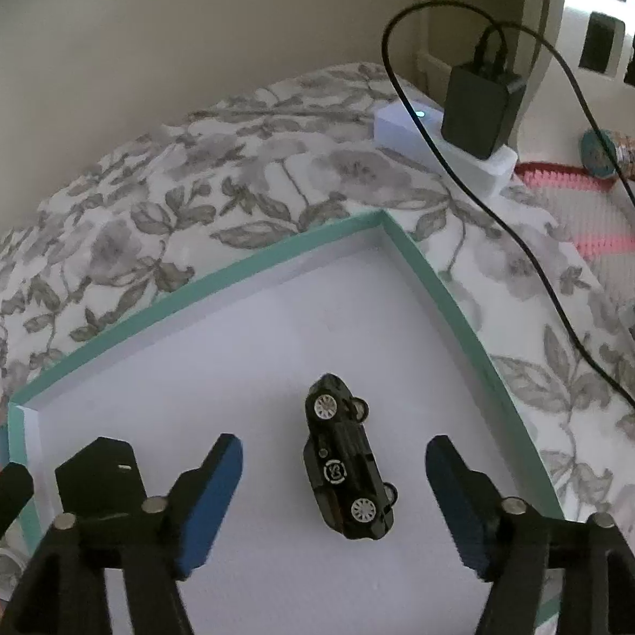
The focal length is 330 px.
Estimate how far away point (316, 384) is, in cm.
13.9
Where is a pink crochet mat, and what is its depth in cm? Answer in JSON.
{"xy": [595, 225], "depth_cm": 21.4}
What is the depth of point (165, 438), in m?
0.17
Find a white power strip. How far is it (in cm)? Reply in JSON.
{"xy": [438, 138], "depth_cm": 20.2}
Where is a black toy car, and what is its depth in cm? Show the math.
Location: (347, 468)
Edge pixels: (306, 472), (371, 450)
Apparent size = √((371 - 306)² + (472 - 450)²) = 69 px
Real size ≈ 2.8 cm
Depth = focal length · real size / apparent size = 330 · 2.8 / 69 = 13.4 cm
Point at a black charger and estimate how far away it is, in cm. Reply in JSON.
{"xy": [479, 111], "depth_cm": 15.8}
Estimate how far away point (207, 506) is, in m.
0.08
